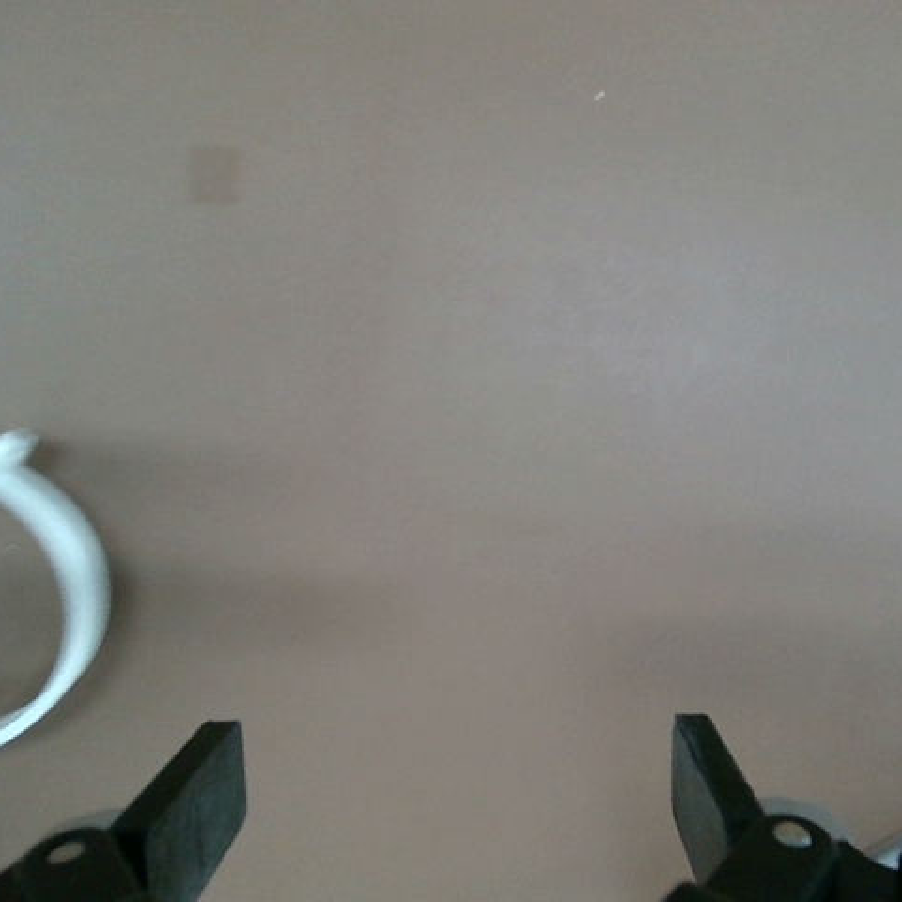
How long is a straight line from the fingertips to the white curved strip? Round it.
31 cm

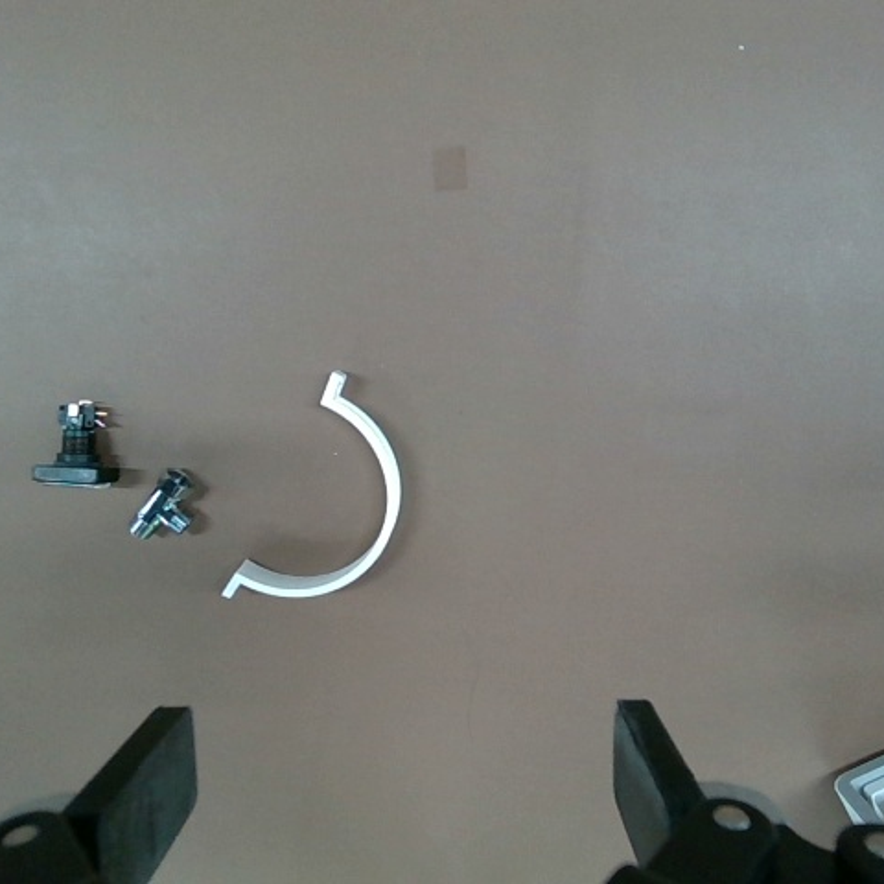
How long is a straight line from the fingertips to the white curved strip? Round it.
41 cm

